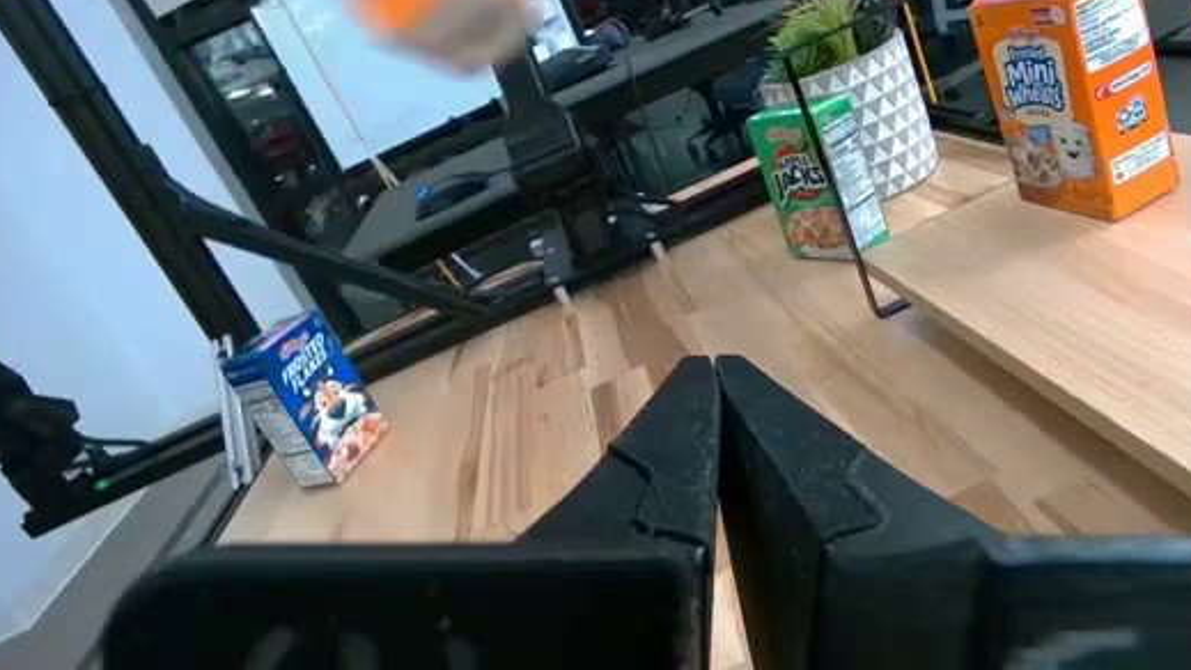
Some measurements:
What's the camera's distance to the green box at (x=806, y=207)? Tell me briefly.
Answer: Roughly 58.8cm.
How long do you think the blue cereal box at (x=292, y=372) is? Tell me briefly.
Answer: Looks like 12.8cm.
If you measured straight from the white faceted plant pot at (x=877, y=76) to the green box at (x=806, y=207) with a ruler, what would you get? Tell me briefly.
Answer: roughly 13.3cm
